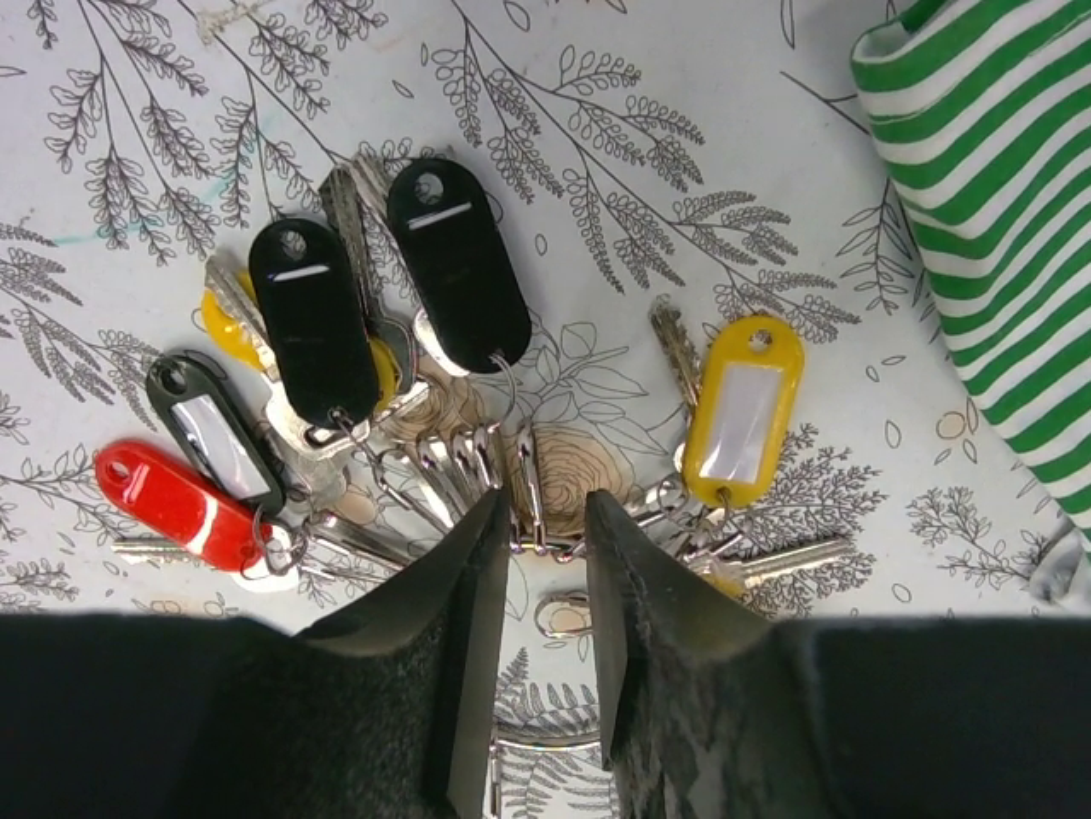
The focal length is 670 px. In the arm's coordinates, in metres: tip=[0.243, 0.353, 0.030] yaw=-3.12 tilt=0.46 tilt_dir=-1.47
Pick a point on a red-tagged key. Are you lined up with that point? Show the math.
Red-tagged key: at (142, 478)
Spot straight below the gripper: (553, 453)
Gap right in the image ~ -0.108 m
Gap up in the image ~ -0.008 m
Image right, in the arm's axes = (cos(yaw), sin(yaw)) = (cos(-3.12), sin(-3.12)) = (-1.000, -0.022)
Image up, in the arm's axes = (-sin(yaw), cos(yaw)) = (0.022, -1.000)
Move = gap right * image right + gap up * image up = -0.108 * (-1.000, -0.022) + (-0.008) * (0.022, -1.000) = (0.108, 0.010) m
Goal = tip + move = (0.243, 0.353) + (0.108, 0.010) = (0.351, 0.363) m
Distance to move = sqrt(0.108**2 + 0.010**2) = 0.108 m
Lined up (within 0.02 m)? 0.108 >= 0.02, so no
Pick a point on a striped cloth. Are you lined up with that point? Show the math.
Striped cloth: at (975, 86)
Spot straight below the gripper: (553, 453)
Gap right in the image ~ 0.066 m
Gap up in the image ~ 0.082 m
Image right, in the arm's axes = (cos(yaw), sin(yaw)) = (cos(-3.12), sin(-3.12)) = (-1.000, -0.022)
Image up, in the arm's axes = (-sin(yaw), cos(yaw)) = (0.022, -1.000)
Move = gap right * image right + gap up * image up = 0.066 * (-1.000, -0.022) + 0.082 * (0.022, -1.000) = (-0.064, -0.083) m
Goal = tip + move = (0.243, 0.353) + (-0.064, -0.083) = (0.179, 0.270) m
Distance to move = sqrt((-0.064)**2 + (-0.083)**2) = 0.105 m
Lined up (within 0.02 m)? 0.105 >= 0.02, so no
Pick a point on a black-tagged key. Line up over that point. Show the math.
Black-tagged key: at (445, 231)
Spot straight below the gripper: (553, 453)
Gap right in the image ~ -0.023 m
Gap up in the image ~ 0.056 m
Image right, in the arm's axes = (cos(yaw), sin(yaw)) = (cos(-3.12), sin(-3.12)) = (-1.000, -0.022)
Image up, in the arm's axes = (-sin(yaw), cos(yaw)) = (0.022, -1.000)
Move = gap right * image right + gap up * image up = -0.023 * (-1.000, -0.022) + 0.056 * (0.022, -1.000) = (0.024, -0.055) m
Goal = tip + move = (0.243, 0.353) + (0.024, -0.055) = (0.267, 0.298) m
Distance to move = sqrt(0.024**2 + (-0.055)**2) = 0.060 m
Lined up to begin with (within 0.02 m)? 0.060 >= 0.02, so no
